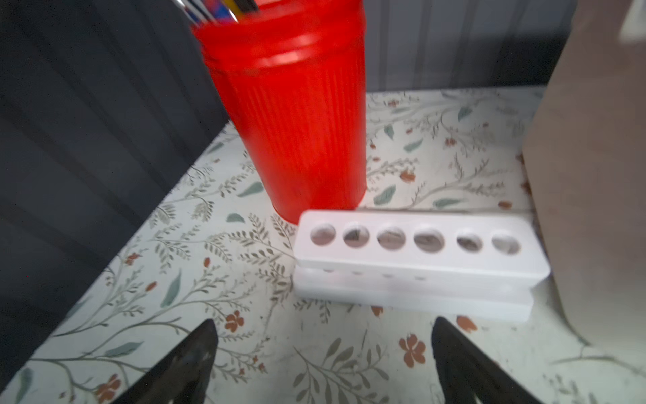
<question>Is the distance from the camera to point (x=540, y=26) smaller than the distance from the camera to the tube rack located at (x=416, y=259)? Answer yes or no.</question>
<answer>No.</answer>
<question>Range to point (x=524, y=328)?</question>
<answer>About 14.1 cm.</answer>
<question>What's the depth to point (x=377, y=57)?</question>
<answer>About 36.8 cm.</answer>
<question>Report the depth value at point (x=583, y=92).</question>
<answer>About 13.5 cm.</answer>
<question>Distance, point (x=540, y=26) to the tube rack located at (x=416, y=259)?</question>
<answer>About 37.8 cm.</answer>
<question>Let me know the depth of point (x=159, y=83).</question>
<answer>About 30.6 cm.</answer>
